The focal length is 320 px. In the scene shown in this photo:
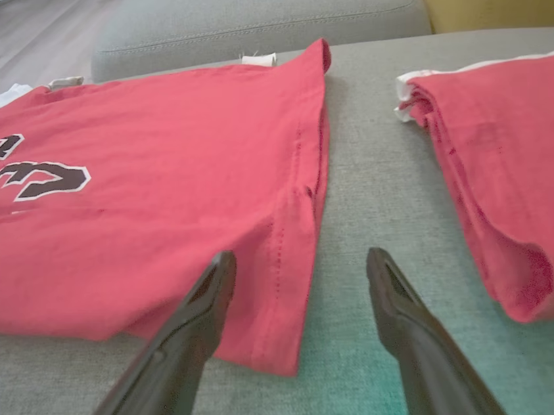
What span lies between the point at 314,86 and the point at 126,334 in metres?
0.183

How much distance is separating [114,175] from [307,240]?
5.14 inches

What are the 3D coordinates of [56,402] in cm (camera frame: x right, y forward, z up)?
(-8.6, 12.2, -7.6)

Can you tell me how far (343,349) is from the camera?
11.9 cm

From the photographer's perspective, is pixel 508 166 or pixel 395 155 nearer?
pixel 508 166

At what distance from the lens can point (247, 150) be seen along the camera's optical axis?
200mm

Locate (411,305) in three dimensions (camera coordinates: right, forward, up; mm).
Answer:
(34, 78, -25)

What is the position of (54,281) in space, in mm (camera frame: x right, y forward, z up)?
(-97, 142, -32)

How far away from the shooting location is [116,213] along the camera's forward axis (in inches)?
6.86

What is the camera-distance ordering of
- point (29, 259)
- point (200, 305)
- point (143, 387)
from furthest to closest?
point (29, 259)
point (200, 305)
point (143, 387)

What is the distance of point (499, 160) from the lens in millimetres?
120

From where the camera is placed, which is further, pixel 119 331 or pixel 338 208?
pixel 338 208

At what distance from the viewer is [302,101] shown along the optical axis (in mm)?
215

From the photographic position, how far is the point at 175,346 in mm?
71

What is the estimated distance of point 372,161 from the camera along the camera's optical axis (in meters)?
0.183

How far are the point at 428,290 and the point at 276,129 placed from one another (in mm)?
129

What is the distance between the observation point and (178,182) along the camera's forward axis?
0.624 feet

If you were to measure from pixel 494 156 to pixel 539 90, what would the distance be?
0.165 ft

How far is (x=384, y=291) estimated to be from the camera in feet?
0.279

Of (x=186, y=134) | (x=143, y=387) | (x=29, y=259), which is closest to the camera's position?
(x=143, y=387)

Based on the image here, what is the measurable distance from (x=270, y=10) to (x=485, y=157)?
47.5 cm

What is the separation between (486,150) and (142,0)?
2.094ft

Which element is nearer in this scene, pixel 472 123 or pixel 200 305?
pixel 200 305
